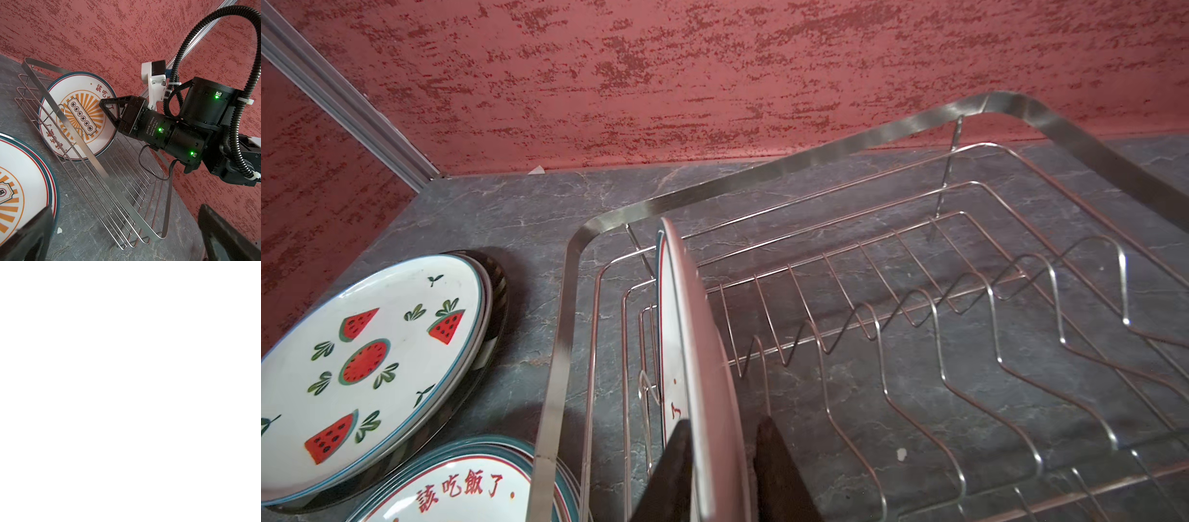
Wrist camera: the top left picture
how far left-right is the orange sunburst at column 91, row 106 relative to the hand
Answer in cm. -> left: 7.2 cm
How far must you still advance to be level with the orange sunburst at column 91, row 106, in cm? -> 25.2 cm
